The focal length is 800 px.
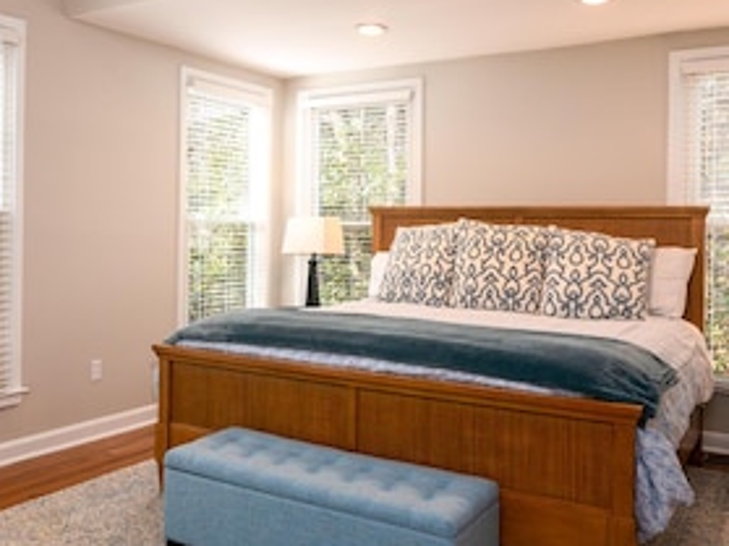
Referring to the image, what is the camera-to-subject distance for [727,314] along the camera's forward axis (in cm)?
443

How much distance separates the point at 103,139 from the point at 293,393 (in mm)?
2047

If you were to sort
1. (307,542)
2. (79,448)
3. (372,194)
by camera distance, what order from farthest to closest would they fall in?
1. (372,194)
2. (79,448)
3. (307,542)

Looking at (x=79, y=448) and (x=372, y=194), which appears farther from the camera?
(x=372, y=194)

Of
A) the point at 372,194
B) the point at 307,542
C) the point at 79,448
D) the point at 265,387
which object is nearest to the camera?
the point at 307,542

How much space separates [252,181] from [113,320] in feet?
5.02

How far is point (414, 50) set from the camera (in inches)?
190

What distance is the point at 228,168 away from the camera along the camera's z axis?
5.28 metres

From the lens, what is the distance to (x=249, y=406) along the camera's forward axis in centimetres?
319

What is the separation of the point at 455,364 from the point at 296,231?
8.23 ft

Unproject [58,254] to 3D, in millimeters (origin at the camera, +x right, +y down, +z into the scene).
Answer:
(-1603, -96, 4055)

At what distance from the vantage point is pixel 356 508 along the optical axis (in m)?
2.43

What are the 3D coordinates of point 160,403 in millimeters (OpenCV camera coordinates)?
(-879, 556, 3396)

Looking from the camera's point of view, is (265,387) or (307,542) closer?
(307,542)

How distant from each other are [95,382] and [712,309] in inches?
132

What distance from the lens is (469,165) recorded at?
5.04 meters

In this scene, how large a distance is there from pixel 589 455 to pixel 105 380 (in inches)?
112

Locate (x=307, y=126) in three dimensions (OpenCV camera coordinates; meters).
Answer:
(-0.42, -1.04, 5.60)

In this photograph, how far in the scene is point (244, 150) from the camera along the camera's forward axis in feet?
17.7

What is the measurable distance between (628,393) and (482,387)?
1.46 feet

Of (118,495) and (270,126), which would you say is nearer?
(118,495)

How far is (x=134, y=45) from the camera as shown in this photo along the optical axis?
443 centimetres

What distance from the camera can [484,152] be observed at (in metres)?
4.99
